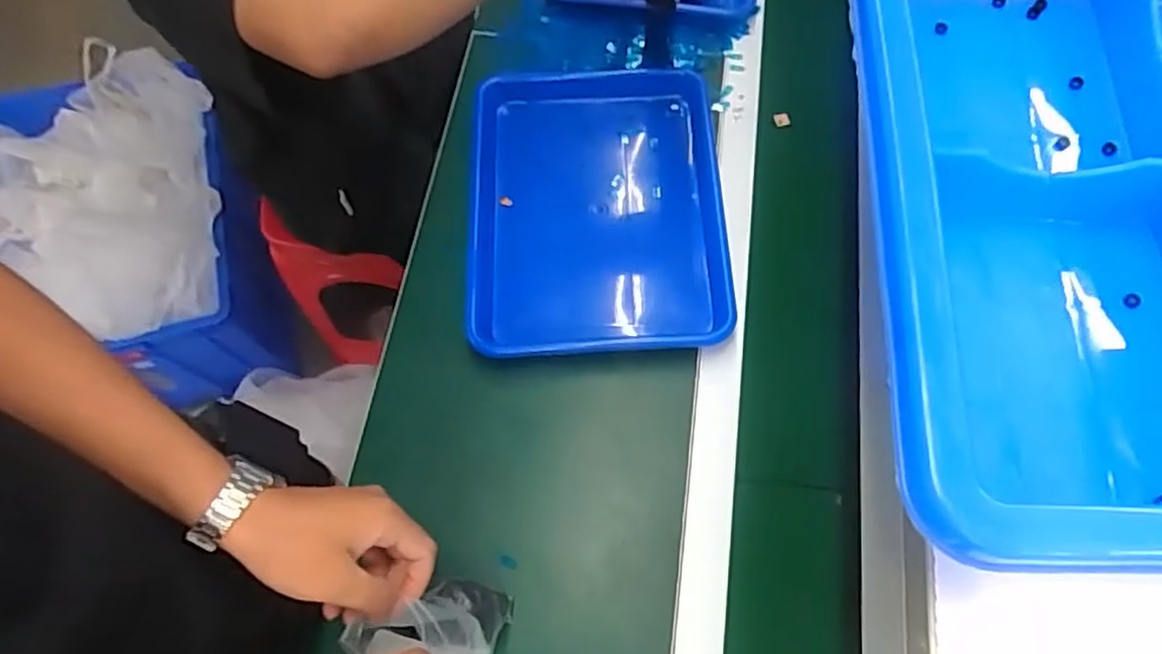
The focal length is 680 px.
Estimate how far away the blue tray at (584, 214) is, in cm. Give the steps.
Edges: (602, 71), (602, 352)
Real size ≈ 28.8 cm
Apparent size = 352 - 71 = 281 px
Distance = focal length · real size / apparent size = 680 · 28.8 / 281 = 69.7 cm
